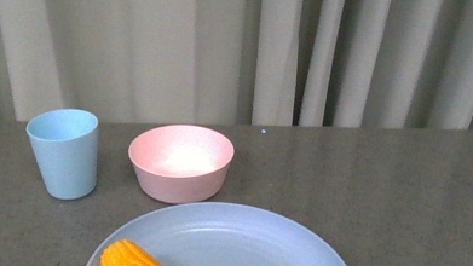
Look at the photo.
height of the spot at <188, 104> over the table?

about 34 mm

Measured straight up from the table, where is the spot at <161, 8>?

about 166 mm

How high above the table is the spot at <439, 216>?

about 0 mm

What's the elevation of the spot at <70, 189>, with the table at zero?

about 17 mm

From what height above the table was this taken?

about 307 mm

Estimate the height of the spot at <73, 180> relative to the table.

about 29 mm

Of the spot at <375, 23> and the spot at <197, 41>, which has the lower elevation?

the spot at <197, 41>

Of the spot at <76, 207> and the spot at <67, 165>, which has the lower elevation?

the spot at <76, 207>

